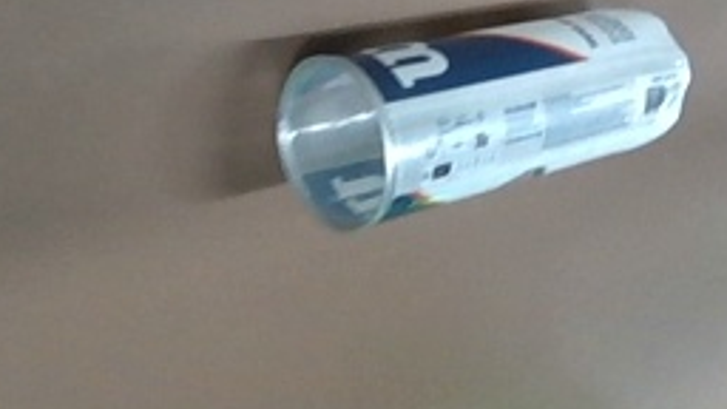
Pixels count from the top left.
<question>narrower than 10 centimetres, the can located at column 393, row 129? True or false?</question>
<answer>true</answer>
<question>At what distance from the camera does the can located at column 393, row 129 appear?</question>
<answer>roughly 43.6 centimetres</answer>
